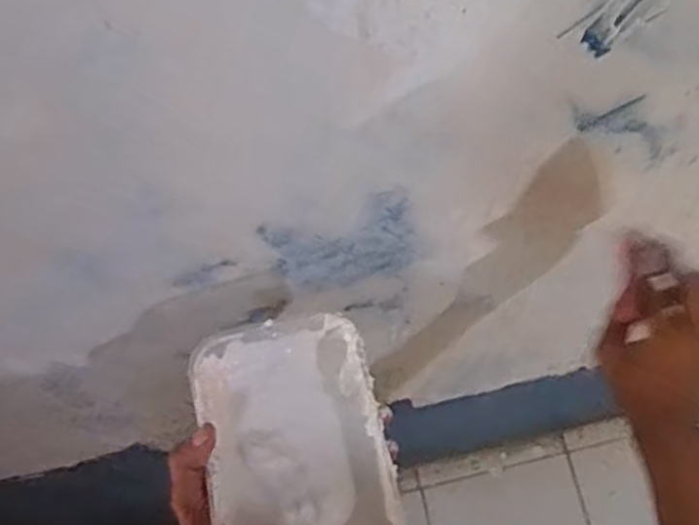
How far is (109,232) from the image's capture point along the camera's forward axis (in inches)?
20.23

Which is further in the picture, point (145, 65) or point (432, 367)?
point (432, 367)

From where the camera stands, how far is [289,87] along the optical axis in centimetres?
40.4

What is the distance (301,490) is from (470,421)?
106.4 cm

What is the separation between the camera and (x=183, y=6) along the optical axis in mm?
355

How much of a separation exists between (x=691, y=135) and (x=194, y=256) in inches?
14.37

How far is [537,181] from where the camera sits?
0.55m

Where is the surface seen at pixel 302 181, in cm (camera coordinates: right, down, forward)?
(-2.8, -5.0, 49.3)

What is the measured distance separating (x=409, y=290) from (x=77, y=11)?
401 millimetres

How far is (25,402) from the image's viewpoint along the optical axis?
2.466ft

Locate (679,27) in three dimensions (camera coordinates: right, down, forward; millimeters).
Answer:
(186, -133, 417)

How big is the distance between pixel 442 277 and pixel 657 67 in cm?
28.3

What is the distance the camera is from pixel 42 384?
719 mm

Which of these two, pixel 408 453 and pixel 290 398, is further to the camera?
pixel 408 453

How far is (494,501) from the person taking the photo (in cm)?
154.2

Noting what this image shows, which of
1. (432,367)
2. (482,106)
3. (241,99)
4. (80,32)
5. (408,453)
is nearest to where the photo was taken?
(80,32)

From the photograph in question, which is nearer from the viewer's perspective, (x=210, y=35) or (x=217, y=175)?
(x=210, y=35)

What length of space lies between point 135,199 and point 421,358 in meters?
0.49

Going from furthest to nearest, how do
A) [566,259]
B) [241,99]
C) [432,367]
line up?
[432,367] > [566,259] > [241,99]

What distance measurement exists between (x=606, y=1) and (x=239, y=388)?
1.129 ft

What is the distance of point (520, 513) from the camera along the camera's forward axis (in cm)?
154.1

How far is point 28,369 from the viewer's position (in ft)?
2.25

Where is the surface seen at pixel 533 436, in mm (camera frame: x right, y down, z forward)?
(386, 366, 1564)
